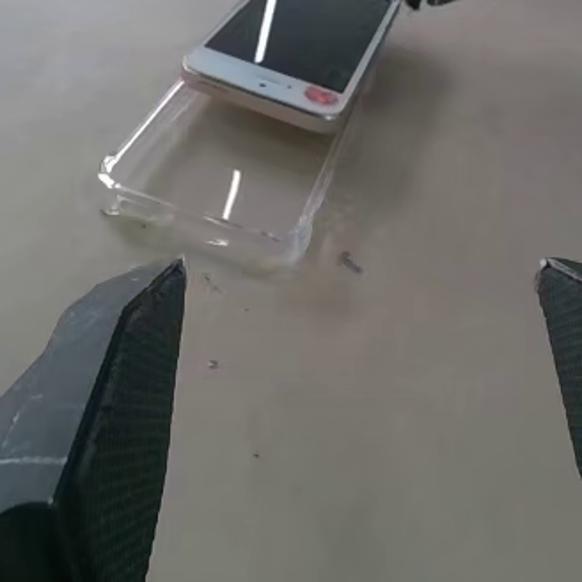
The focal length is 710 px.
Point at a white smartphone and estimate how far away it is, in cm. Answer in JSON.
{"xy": [291, 55], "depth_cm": 24.5}
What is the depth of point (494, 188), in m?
0.233
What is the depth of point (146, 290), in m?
0.085
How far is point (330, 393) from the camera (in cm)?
15.6
